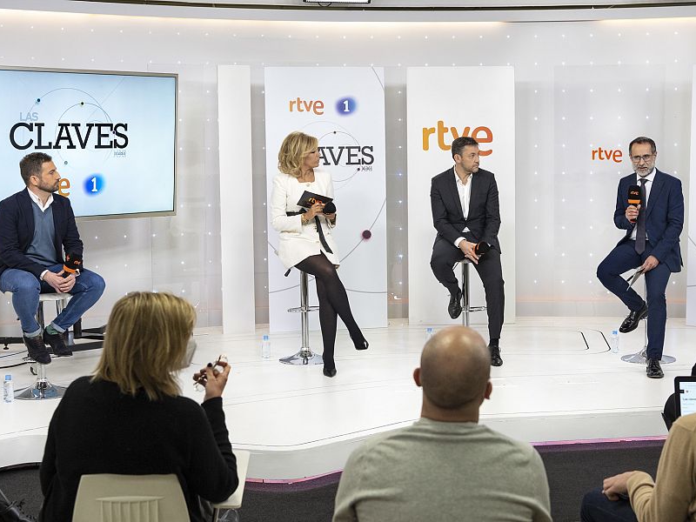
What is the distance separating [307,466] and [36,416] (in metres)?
1.52

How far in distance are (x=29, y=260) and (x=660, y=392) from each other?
3707 millimetres

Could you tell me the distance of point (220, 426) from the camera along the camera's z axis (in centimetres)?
253

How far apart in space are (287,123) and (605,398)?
317 centimetres

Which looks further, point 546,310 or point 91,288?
point 546,310

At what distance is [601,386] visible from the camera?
5.15 m

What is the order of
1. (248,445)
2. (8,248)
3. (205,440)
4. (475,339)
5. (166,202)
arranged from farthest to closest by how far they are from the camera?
(166,202)
(8,248)
(248,445)
(205,440)
(475,339)

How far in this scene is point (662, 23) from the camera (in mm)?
7317

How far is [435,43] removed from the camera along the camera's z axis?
742 cm

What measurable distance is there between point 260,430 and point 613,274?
9.07 ft

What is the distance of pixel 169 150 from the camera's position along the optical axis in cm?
648

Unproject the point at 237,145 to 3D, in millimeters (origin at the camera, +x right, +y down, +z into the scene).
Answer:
(-844, -884, 6798)

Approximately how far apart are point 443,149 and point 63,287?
3153 millimetres

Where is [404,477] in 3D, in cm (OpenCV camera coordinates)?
(12, 44, 182)

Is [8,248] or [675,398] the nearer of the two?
[675,398]

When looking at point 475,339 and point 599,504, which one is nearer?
point 475,339

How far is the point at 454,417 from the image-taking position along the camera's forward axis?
1.92 m

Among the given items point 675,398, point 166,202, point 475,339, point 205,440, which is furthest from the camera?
point 166,202

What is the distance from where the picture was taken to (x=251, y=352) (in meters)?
6.24

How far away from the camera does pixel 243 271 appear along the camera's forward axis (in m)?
6.86

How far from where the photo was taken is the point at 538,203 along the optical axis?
7493 mm

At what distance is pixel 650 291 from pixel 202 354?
302 cm

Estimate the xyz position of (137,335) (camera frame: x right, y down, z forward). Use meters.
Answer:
(-0.55, 0.20, 2.34)
